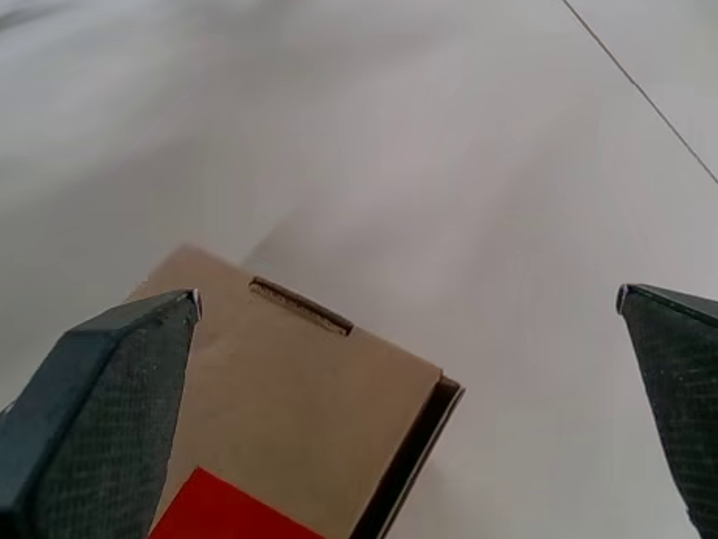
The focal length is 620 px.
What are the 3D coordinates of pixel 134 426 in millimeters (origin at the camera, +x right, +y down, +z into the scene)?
(-28, 20, 79)

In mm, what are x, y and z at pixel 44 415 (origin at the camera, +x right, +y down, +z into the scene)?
(-32, 15, 63)

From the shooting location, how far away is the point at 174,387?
0.316 feet

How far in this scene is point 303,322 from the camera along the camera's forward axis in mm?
166

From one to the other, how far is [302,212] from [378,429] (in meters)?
0.153

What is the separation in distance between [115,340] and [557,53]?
35.2cm

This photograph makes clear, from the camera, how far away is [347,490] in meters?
0.137

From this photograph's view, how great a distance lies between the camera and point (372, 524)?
0.433 feet

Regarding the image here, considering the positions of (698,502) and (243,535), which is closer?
(698,502)

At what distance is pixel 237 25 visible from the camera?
0.368m

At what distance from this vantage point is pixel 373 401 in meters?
0.151

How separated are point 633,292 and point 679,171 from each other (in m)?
0.239

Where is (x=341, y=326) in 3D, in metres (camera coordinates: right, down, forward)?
(-0.005, 0.015, 0.161)

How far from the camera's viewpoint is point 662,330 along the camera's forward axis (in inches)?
3.46

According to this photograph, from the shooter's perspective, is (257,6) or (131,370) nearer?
(131,370)

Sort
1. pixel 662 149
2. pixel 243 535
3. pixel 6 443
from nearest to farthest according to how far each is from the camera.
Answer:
pixel 6 443 < pixel 243 535 < pixel 662 149

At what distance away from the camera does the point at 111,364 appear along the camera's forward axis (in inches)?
2.82

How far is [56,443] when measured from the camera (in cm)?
6.1

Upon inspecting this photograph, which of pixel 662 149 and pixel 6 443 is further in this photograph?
pixel 662 149

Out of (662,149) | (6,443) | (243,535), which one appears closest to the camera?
(6,443)

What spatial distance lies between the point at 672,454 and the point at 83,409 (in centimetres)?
7.8

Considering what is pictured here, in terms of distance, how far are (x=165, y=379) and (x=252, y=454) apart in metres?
0.059

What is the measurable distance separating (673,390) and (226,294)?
117 millimetres
